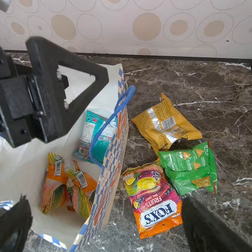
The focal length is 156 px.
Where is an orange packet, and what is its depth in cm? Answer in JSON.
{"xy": [152, 199], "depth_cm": 40.9}
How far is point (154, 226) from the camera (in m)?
0.391
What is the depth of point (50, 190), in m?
0.360
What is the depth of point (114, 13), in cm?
55.4
